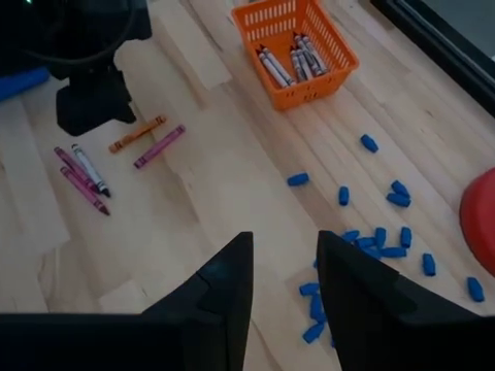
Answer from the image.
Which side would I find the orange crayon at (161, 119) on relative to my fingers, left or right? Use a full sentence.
The orange crayon at (161, 119) lies to the gripper's left.
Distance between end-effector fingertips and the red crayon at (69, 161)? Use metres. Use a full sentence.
The distance from the fingertips to the red crayon at (69, 161) is 0.396 metres.
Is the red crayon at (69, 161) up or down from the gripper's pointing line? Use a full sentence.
In the gripper frame, the vertical direction toward the red crayon at (69, 161) is down.
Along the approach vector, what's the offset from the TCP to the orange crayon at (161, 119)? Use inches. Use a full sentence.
The axial distance from the jaws to the orange crayon at (161, 119) is 13.5 inches.
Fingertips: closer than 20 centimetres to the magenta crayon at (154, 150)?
No.
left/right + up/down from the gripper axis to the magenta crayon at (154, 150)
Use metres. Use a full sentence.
Aligning the claw with the magenta crayon at (154, 150) in gripper coordinates takes 0.133 metres left and 0.049 metres down.
